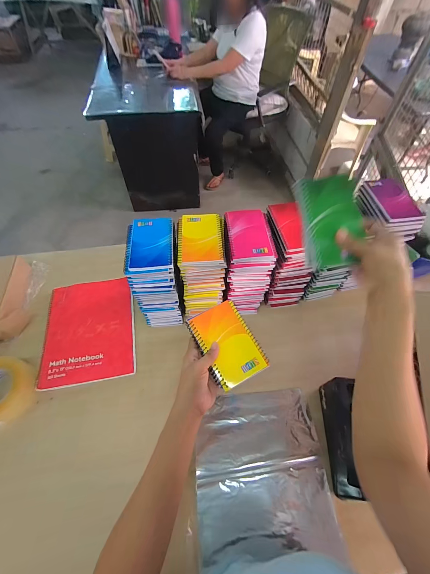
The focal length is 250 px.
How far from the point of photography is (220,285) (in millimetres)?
565

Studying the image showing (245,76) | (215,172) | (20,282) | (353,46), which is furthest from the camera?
(215,172)

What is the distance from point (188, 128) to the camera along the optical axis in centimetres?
188.0

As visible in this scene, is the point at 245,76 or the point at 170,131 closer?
the point at 170,131

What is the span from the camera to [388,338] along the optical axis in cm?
32.2

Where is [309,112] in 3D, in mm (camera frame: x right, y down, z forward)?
(872, -1615, 2316)

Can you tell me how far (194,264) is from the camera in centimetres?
48.8

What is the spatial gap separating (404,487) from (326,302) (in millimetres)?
494

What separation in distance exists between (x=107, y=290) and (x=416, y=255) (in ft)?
2.735

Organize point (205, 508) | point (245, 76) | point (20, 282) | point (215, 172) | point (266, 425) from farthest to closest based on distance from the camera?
point (215, 172), point (245, 76), point (20, 282), point (266, 425), point (205, 508)

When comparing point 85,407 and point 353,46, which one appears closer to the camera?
point 85,407

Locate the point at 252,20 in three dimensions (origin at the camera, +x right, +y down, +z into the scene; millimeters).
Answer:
(272, -1942, 1829)

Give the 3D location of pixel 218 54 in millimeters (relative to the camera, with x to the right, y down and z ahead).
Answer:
(32, -1995, 2152)

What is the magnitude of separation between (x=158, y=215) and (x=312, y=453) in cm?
220.4

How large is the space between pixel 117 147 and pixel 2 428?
1967 millimetres

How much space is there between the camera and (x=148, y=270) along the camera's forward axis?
47.9cm

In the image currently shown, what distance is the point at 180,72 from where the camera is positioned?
2055mm

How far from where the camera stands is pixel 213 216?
54.8 cm

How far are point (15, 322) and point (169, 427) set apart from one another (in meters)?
0.543

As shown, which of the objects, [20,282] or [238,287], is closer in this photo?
[238,287]

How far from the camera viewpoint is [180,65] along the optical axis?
6.752 ft

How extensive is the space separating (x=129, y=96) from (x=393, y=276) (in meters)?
2.511

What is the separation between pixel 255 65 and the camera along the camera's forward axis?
2.060m
